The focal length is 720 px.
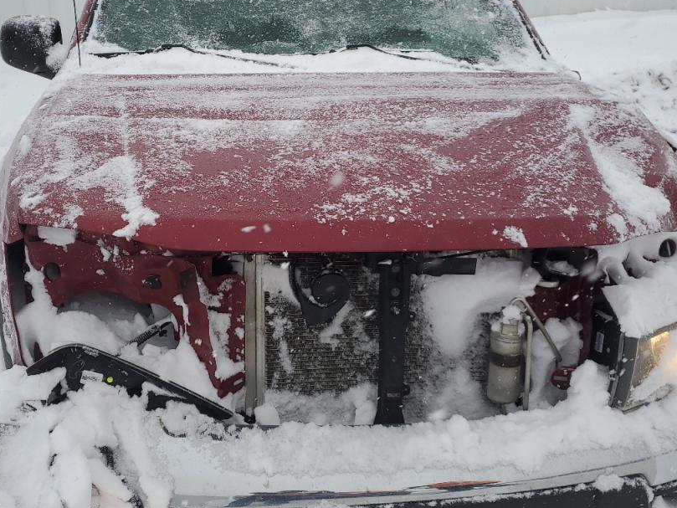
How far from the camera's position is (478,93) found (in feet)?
7.46

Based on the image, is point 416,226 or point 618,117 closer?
point 416,226

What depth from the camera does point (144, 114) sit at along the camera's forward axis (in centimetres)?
200

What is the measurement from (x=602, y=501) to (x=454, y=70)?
1609 mm

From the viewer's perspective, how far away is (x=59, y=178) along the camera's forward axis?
5.38ft

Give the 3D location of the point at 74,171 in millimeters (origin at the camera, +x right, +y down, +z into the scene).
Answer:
(-618, -192, 1665)

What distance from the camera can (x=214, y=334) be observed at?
1743 mm

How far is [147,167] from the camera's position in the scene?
1676 millimetres

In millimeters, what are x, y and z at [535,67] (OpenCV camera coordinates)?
(748, -708, 2742)

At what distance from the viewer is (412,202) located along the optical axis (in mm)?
1574

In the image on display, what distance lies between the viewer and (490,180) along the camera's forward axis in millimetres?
1672

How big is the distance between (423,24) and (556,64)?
1.79 feet

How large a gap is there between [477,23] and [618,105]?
0.98m

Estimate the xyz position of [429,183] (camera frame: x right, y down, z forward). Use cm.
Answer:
(21, -16, 164)

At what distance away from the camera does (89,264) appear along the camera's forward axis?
68.4 inches

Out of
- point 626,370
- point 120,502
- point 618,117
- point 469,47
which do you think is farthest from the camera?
point 469,47

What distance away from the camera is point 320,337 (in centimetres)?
176

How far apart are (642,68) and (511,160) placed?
747cm

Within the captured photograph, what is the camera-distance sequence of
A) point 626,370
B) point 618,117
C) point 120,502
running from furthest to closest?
point 618,117
point 626,370
point 120,502

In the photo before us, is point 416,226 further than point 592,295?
No

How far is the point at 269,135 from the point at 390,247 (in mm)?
513

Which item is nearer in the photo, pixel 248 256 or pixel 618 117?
pixel 248 256

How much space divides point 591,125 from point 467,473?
1.02 m
